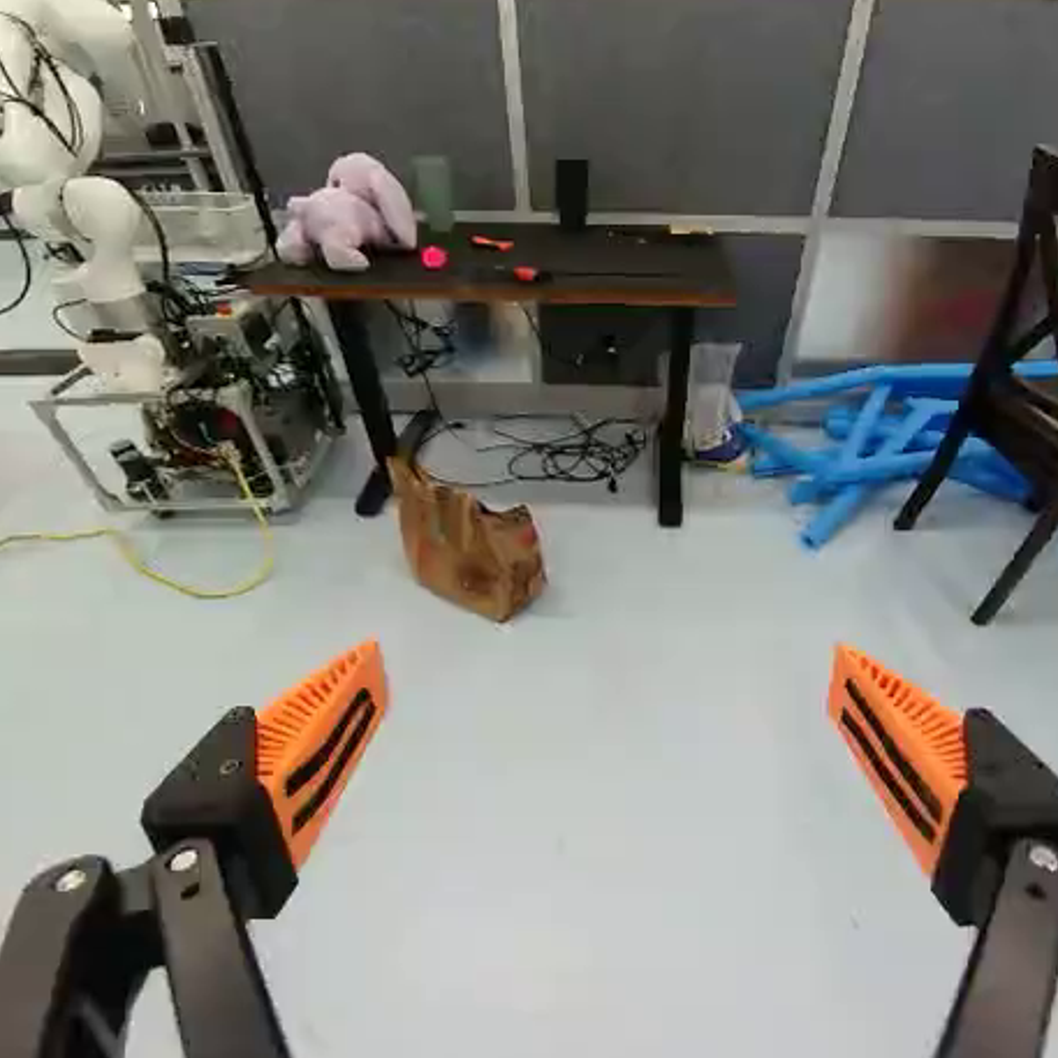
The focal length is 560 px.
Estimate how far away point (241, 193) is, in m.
1.519
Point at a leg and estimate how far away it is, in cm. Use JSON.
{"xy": [364, 406], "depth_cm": 154.2}
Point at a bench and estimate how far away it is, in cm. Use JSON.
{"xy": [658, 267], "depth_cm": 126.5}
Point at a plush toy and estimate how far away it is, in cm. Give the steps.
Pixel: (346, 214)
Opposite edges: (277, 245), (405, 190)
Span in the image = √((405 − 277)² + (245 − 190)²) = 139 px
Actual span ≈ 30.6 cm
Distance = focal length × actual span / span in the image = 560 × 30.6 / 139 = 123.3 cm
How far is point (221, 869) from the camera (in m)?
0.104
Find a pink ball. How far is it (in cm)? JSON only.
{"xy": [434, 255], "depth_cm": 123.5}
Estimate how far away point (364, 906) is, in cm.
85.8
